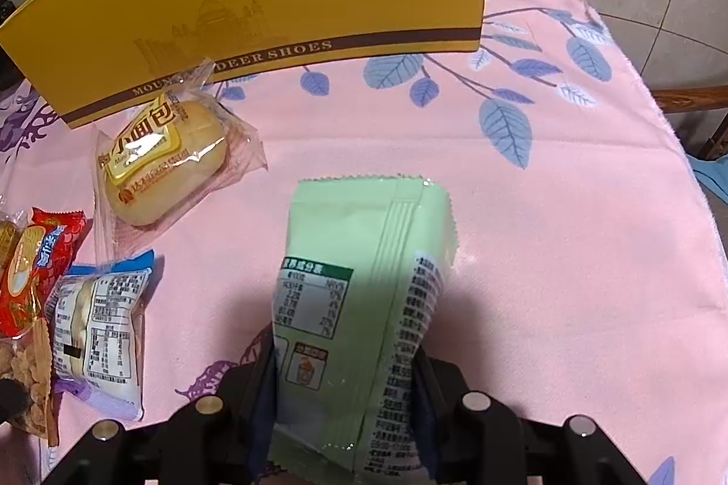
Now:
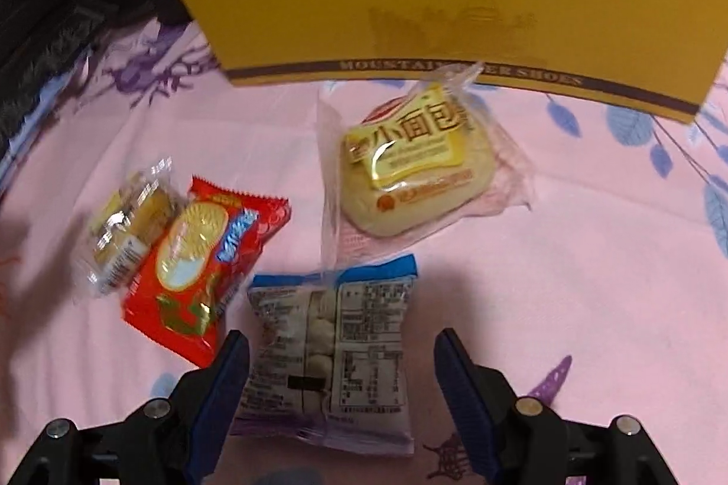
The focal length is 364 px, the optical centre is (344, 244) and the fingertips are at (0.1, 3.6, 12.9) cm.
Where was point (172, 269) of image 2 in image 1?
[15, 280]
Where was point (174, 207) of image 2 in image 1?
[14, 233]
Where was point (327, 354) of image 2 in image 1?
[84, 329]
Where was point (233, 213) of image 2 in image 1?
[48, 230]
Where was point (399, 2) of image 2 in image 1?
[154, 28]
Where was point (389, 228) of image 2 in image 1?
[144, 216]
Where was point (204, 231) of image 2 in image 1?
[32, 247]
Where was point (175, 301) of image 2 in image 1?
[17, 304]
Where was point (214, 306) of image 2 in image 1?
[39, 302]
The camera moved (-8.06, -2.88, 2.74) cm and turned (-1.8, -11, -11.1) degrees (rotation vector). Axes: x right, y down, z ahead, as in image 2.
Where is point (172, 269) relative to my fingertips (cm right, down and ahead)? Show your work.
In image 1: (15, 280)
Lens distortion: too large to triangulate
Estimated depth ≈ 14.9 cm
Right of the camera ≈ -7.6 cm
Down from the camera ≈ 1.1 cm
Offset = (right, down, depth) − fingertips = (-7.6, 1.1, 14.9) − (0.1, 3.6, 12.9) = (-7.7, -2.5, 2.0) cm
Between the fingers? no
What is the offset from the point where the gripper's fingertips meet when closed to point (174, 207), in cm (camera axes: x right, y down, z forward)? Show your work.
In image 1: (14, 233)
Lens distortion: too large to triangulate
Estimated depth ≈ 16.1 cm
Right of the camera ≈ -8.2 cm
Down from the camera ≈ -1.8 cm
Offset = (right, down, depth) − fingertips = (-8.2, -1.8, 16.1) − (0.1, 3.6, 12.9) = (-8.3, -5.4, 3.2) cm
Between the fingers? no
